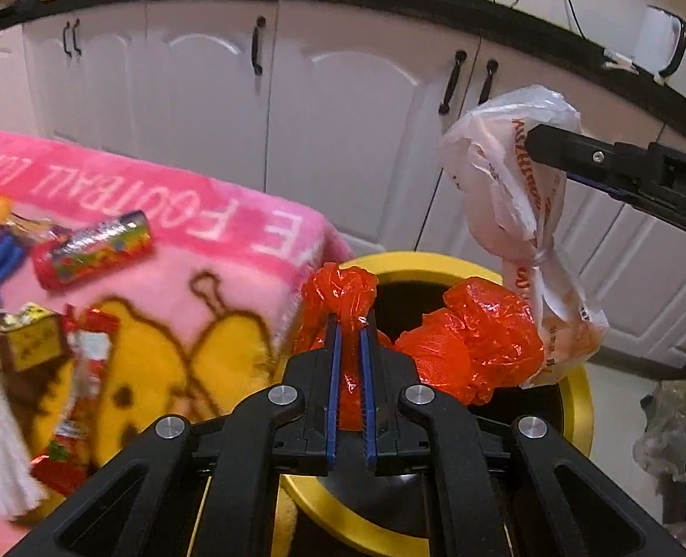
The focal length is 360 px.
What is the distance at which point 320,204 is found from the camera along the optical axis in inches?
33.07

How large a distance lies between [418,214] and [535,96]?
63.1 cm

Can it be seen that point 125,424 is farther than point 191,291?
No

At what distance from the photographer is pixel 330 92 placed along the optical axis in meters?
0.641

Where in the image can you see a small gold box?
[28, 343]

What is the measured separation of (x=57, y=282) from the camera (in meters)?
0.184

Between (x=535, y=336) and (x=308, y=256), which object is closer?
(x=535, y=336)

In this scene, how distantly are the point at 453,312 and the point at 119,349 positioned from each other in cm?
18.1

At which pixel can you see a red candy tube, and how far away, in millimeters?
[95,249], 195 millimeters

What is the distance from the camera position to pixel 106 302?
196 mm

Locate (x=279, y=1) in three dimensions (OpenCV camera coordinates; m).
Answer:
(-0.125, -0.525, 0.532)

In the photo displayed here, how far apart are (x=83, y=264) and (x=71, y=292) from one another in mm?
23

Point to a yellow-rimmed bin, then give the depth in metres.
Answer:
[578, 398], 0.247 metres

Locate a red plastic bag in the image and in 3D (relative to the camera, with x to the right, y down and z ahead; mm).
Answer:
(341, 299), at (-1, 7, 125)

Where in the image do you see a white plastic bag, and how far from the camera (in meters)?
(514, 196), 0.149 meters

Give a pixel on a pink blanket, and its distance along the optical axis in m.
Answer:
(206, 267), 0.232 m

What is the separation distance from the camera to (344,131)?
2.265 ft

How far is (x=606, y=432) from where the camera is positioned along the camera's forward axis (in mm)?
731

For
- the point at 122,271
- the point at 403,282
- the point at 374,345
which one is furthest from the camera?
the point at 403,282

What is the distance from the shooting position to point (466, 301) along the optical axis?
155mm

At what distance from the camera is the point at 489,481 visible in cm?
5.5

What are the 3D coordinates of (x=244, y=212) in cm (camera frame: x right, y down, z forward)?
(-7.9, -5.2, 27.9)

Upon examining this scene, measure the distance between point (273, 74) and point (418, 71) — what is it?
0.300m
